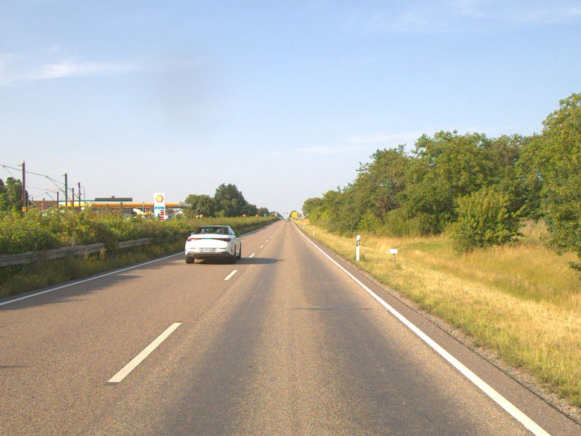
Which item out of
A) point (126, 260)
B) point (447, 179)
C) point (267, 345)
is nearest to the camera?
point (267, 345)

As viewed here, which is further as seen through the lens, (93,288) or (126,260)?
(126,260)

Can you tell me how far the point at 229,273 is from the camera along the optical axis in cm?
2091

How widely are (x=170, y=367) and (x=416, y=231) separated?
5735cm

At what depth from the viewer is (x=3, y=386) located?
20.8 feet

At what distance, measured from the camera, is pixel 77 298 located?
46.0 feet

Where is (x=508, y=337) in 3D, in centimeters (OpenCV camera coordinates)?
(287, 149, 901)

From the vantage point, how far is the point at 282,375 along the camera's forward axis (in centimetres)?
698

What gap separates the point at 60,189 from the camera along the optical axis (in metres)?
76.6

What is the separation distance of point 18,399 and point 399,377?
137 inches

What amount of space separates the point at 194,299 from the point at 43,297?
319cm

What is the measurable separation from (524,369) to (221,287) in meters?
9.74

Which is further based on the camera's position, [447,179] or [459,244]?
[447,179]

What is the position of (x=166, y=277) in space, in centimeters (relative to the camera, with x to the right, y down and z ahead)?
(-344, 158, 1919)

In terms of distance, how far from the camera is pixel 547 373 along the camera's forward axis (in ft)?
23.3

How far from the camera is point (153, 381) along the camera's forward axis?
21.9 ft

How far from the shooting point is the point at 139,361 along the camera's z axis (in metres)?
7.57

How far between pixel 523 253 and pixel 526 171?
32767 millimetres

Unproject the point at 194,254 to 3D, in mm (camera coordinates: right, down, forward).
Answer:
(-3322, 1198, 23943)

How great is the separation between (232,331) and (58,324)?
2.71 meters

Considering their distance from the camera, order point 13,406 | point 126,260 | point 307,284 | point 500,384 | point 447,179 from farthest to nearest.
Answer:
point 447,179 > point 126,260 > point 307,284 > point 500,384 > point 13,406

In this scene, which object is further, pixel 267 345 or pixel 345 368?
pixel 267 345

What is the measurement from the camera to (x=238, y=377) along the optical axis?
270 inches
